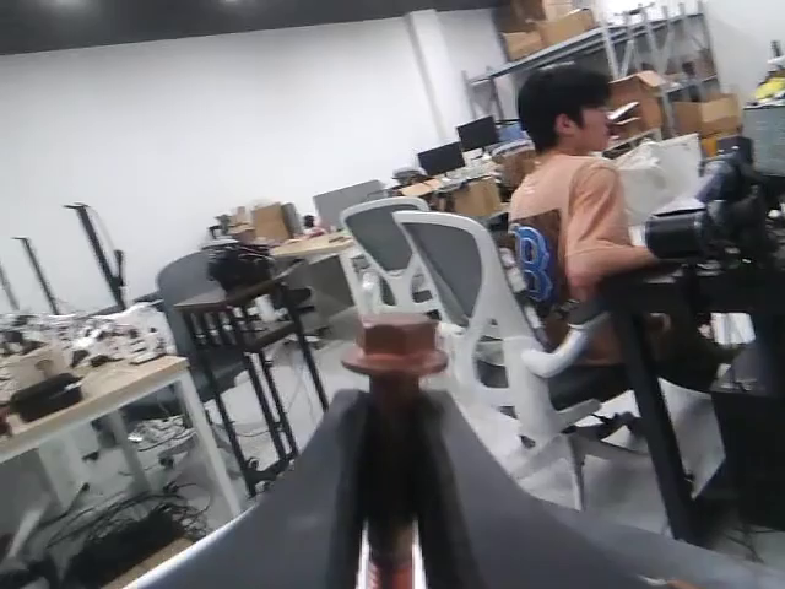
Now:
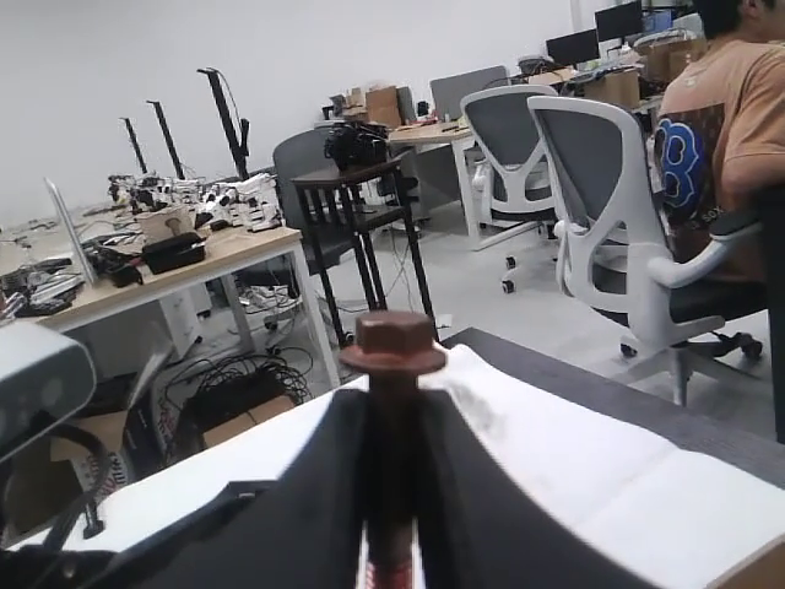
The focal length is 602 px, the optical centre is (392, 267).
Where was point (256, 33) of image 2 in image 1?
[135, 162]
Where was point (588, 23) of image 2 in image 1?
[452, 137]
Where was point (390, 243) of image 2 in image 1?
[290, 356]
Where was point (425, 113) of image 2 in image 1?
[311, 226]
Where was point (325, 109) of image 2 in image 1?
[212, 229]
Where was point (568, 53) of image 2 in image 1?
[437, 163]
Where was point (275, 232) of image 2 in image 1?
[159, 362]
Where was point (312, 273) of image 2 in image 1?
[205, 399]
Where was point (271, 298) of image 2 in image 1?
[166, 430]
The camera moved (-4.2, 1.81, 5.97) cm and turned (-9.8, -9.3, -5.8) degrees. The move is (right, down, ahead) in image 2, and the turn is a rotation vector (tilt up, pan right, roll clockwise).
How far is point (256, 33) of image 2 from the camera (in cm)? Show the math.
Same point in image 1: (135, 162)
Lens distortion: small
Corrected for the turn = (135, 162) rotated by (9.8, 9.3, 5.8) degrees = (251, 39)
Parallax in y = 39 - 33 = 6 px, too small to triangulate
Depth by eye ≈ 478.5 cm
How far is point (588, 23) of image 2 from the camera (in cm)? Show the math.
Same point in image 1: (452, 137)
Lens distortion: small
Corrected for the turn = (452, 137) rotated by (9.8, 9.3, 5.8) degrees = (579, 30)
Parallax in x = 579 - 588 = -9 px, too small to triangulate
Depth by eye ≈ 627.3 cm
